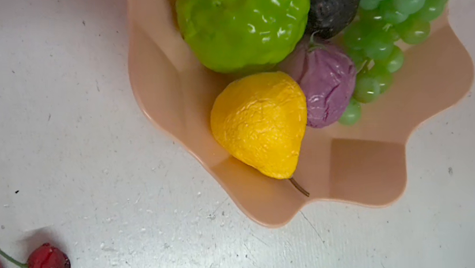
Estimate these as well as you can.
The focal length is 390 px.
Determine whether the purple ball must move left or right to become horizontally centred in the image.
Left.
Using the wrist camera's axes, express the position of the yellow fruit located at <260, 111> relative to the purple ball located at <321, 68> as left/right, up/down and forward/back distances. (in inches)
Left 1.6 inches, down 1.0 inches and back 1.1 inches.
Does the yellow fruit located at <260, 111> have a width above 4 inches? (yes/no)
No.
